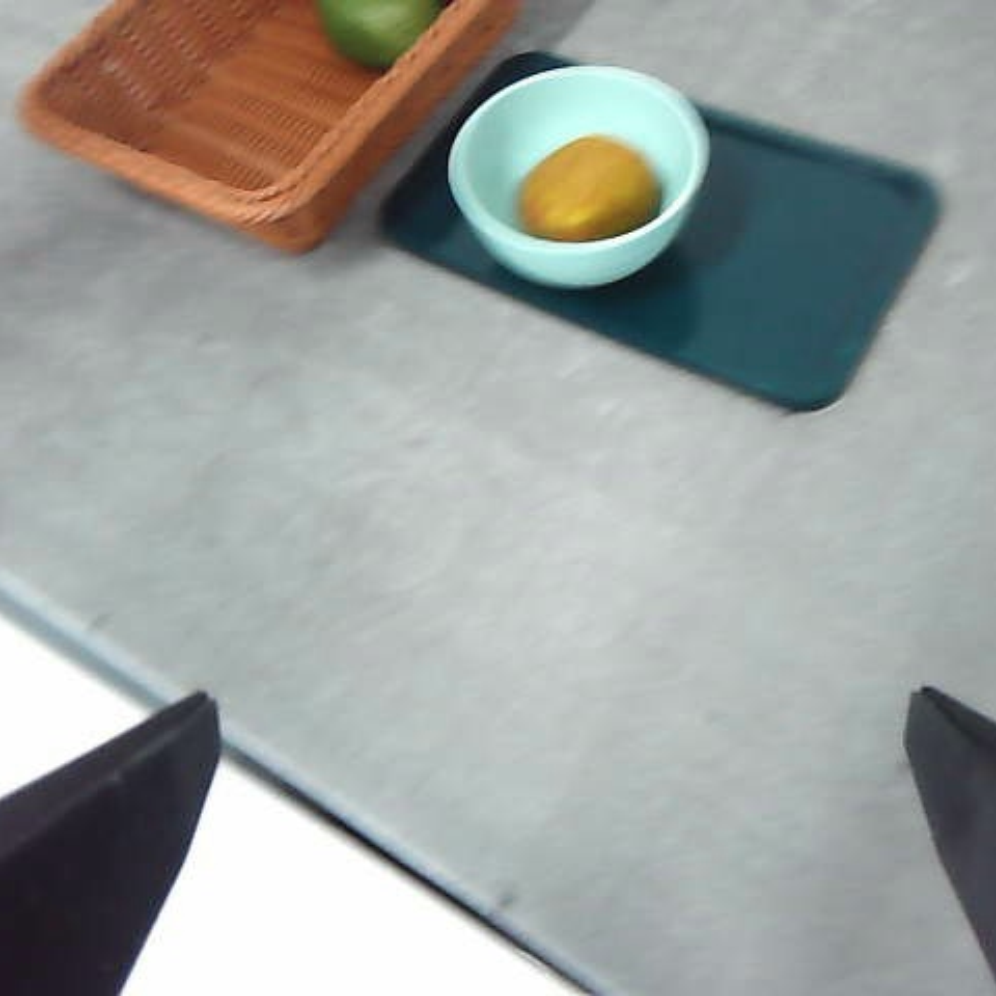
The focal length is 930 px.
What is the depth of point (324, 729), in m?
0.389
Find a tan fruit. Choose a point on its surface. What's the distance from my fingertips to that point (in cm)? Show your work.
Where the fingertips would meet: pixel (569, 720), depth ≈ 12.3 cm
Tan fruit: pixel (588, 187), depth ≈ 45.3 cm
Ahead = object depth - fingertip depth = 45.3 - 12.3 = 33.0 cm
Right of the fingertips ≈ 1.2 cm
Down from the fingertips ≈ -17.9 cm
Distance = √(ahead² + right² + down²) = √(33.0² + 1.2² + (-17.9)²) = 37.6 cm
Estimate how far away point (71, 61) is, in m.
0.511
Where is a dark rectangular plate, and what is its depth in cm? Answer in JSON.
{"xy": [806, 250], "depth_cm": 47.8}
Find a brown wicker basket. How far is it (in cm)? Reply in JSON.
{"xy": [237, 106], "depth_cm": 55.5}
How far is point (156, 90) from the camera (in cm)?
55.1
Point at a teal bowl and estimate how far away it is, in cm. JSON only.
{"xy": [577, 268], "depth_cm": 44.6}
